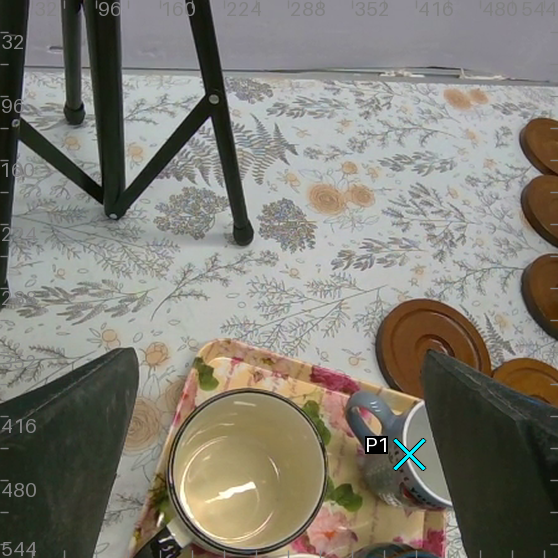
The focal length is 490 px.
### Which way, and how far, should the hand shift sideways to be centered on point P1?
About 3 inches right.

